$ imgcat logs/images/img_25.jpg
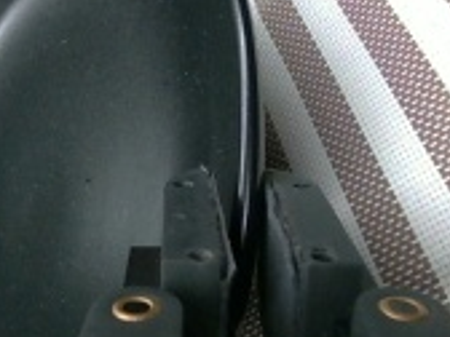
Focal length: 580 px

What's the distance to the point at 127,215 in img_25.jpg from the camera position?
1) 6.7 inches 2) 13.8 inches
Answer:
1) 6.7 inches
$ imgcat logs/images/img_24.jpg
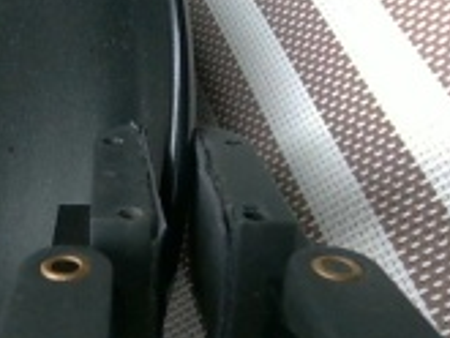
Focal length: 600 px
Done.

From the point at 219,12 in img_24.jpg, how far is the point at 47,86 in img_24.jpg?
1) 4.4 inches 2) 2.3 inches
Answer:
2) 2.3 inches
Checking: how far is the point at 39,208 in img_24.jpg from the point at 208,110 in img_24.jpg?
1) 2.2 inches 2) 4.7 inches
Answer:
1) 2.2 inches
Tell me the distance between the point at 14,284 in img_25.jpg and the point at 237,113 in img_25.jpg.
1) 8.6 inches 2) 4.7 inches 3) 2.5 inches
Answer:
2) 4.7 inches
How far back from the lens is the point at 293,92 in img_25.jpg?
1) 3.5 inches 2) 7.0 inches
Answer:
2) 7.0 inches
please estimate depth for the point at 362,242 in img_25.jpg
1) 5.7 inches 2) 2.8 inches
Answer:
1) 5.7 inches
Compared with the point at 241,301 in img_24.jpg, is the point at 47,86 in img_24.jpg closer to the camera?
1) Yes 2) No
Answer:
2) No
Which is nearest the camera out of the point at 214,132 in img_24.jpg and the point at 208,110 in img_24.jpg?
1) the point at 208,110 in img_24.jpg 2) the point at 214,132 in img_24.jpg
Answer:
2) the point at 214,132 in img_24.jpg
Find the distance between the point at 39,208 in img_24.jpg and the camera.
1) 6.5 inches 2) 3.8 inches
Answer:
1) 6.5 inches
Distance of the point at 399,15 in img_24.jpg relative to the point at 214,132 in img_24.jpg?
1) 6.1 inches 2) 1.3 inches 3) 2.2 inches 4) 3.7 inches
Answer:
3) 2.2 inches
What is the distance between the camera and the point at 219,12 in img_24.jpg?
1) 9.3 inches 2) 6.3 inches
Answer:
2) 6.3 inches
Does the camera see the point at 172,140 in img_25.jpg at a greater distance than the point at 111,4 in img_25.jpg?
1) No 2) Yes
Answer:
1) No
